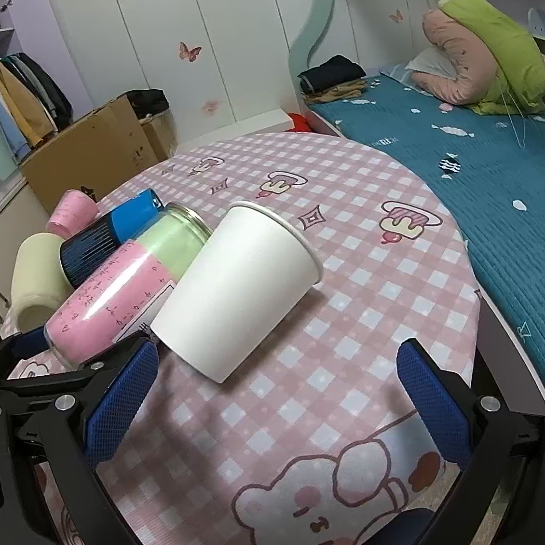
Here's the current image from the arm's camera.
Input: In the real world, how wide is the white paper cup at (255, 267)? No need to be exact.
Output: I'd say 58 millimeters.
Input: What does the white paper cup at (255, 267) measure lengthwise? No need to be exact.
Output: Around 90 millimeters, longest side.
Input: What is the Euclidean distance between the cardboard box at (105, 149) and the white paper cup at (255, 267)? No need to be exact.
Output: Somewhere around 1001 millimeters.
